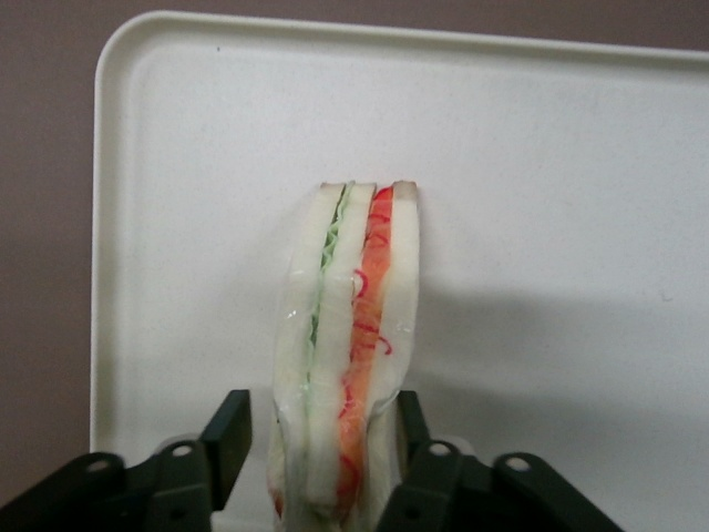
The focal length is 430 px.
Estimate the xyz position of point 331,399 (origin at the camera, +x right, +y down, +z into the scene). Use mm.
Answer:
(-8, 41, 137)

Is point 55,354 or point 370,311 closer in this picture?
point 370,311

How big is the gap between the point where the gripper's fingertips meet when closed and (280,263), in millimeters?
80

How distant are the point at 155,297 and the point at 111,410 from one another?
0.225 ft

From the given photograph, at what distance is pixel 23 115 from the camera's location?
0.712 ft

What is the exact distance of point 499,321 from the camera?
0.691ft

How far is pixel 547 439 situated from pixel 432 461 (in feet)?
0.450

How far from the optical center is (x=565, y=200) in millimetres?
201

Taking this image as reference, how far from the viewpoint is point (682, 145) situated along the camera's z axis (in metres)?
0.195

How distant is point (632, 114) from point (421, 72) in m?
0.098

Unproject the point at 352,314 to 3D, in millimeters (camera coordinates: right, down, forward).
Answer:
(-2, 14, 143)

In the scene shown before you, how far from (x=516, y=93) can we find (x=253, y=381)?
19.1 centimetres

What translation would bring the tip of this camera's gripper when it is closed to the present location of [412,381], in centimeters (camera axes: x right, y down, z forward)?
(4.0, 0.3, 5.4)

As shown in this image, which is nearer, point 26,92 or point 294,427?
point 294,427

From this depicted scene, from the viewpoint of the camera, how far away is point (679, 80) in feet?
0.628

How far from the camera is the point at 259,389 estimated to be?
0.733ft

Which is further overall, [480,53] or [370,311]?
[480,53]

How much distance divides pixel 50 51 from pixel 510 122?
0.744 ft

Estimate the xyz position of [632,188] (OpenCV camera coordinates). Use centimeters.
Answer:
(12.8, -3.9, 19.9)

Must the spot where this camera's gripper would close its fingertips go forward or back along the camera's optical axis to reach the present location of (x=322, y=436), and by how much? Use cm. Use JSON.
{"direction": "back", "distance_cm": 3.0}

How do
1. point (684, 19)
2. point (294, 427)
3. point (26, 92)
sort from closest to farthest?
point (294, 427) < point (684, 19) < point (26, 92)

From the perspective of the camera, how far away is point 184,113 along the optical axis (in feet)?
0.682

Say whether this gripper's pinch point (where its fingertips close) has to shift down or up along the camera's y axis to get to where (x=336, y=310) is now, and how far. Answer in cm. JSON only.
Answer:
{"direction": "up", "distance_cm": 3.9}

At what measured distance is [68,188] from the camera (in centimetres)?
22.0

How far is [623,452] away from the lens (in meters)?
0.215

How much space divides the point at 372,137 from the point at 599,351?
15.2 centimetres

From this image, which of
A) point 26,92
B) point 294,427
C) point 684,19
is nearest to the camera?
point 294,427
